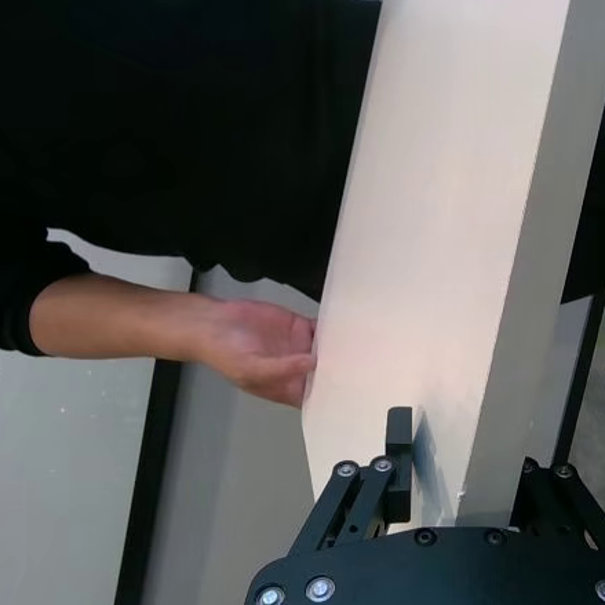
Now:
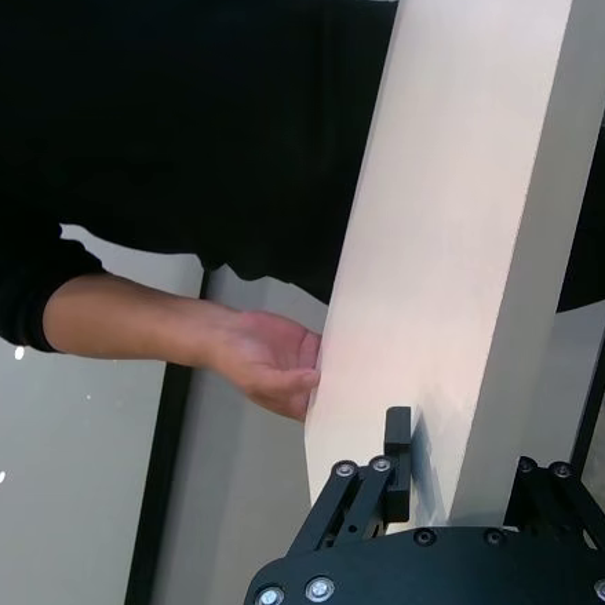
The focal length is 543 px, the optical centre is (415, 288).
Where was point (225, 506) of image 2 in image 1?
[215, 508]
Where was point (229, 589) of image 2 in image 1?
[219, 591]
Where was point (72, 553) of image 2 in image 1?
[59, 559]
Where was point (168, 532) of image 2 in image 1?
[158, 535]
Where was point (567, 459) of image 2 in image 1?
[550, 454]
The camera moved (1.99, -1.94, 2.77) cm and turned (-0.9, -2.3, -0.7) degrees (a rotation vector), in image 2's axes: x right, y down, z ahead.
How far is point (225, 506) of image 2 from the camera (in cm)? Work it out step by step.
Same point in image 1: (215, 508)
Lens distortion: small
Corrected for the turn = (215, 508) rotated by (0.9, 2.3, 0.7) degrees = (238, 493)
Shift in x = 238 - 225 = 13 px
Pixels from centre = 238 - 415 = -177 px
Depth = (focal length × move right - pixels from centre × move ahead) / shift = (543 × 1.99 - (-177) × 2.77) / 13 = (1080.57 - (-490.29)) / 13 = 1570.86 / 13 = 120.8 cm
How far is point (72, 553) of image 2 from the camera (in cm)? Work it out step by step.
Same point in image 1: (59, 559)
Lens distortion: small
Corrected for the turn = (59, 559) rotated by (0.9, 2.3, 0.7) degrees = (89, 538)
Shift in x = 89 - 72 = 17 px
Pixels from centre = 89 - 415 = -326 px
Depth = (focal length × move right - pixels from centre × move ahead) / shift = (543 × 1.99 - (-326) × 2.77) / 17 = (1080.57 - (-903.02)) / 17 = 1983.59 / 17 = 116.7 cm
